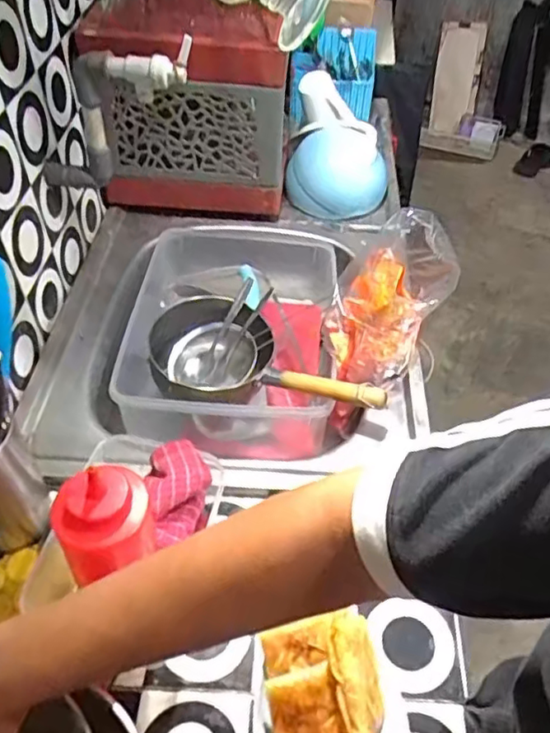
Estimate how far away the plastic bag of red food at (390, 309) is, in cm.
80.1
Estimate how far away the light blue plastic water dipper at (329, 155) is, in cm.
104.8
